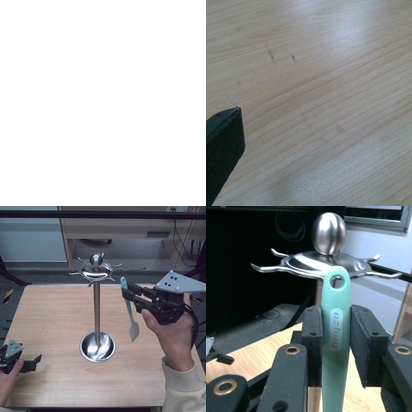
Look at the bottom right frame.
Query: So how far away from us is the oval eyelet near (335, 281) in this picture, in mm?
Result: 104 millimeters
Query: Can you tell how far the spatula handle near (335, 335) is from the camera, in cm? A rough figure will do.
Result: 11 centimeters
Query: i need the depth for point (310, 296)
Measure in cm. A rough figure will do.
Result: 173 centimeters
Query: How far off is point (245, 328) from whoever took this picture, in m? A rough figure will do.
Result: 1.84 meters
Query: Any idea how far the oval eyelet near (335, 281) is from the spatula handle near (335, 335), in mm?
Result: 31 millimeters
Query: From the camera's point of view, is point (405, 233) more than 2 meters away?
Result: No
